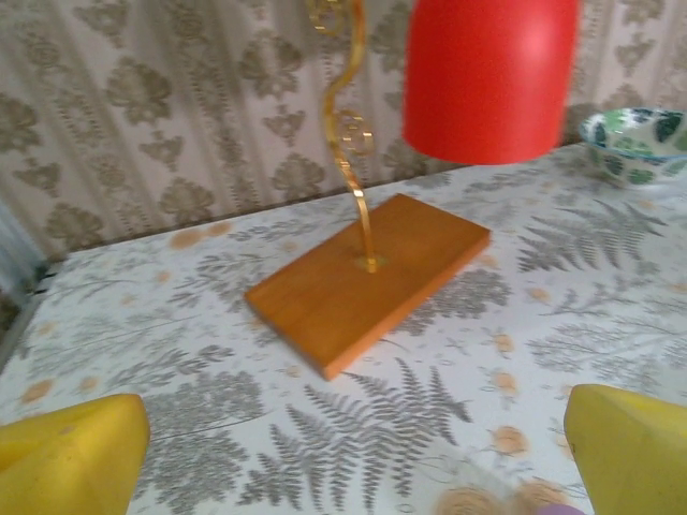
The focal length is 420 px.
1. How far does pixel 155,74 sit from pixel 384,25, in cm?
24.5 cm or so.
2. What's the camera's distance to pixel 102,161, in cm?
Roughly 47.5 cm.
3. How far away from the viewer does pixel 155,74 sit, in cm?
43.1 cm or so.
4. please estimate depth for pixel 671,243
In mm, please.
About 377 mm.
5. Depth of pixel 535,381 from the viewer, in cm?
Depth: 29.2 cm.
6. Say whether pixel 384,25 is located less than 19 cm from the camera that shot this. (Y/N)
N
